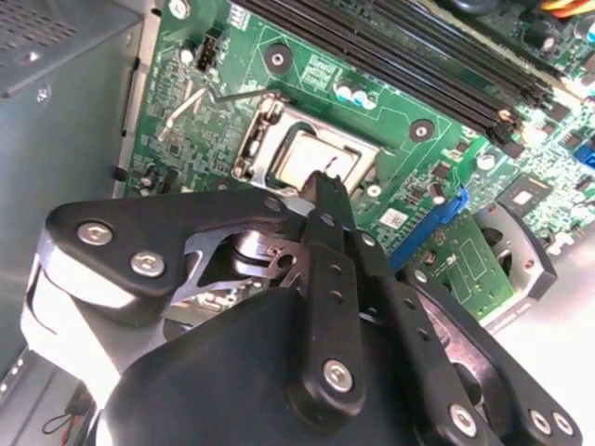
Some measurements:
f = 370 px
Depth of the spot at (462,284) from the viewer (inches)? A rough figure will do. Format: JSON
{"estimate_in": 7}
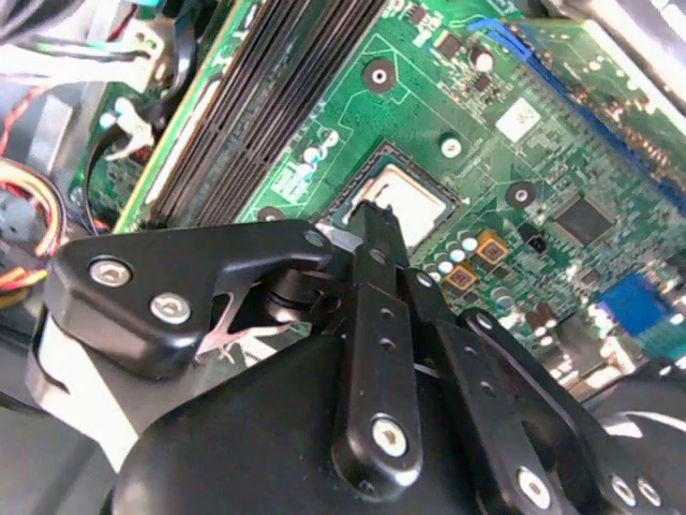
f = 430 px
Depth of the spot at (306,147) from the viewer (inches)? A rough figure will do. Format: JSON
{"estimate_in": 7}
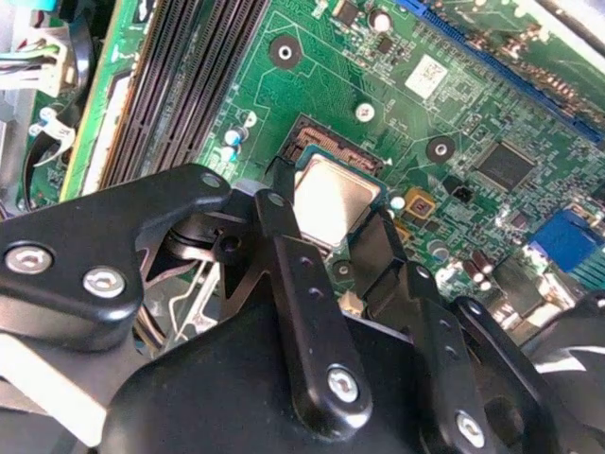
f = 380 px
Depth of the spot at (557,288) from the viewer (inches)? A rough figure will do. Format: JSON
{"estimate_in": 7}
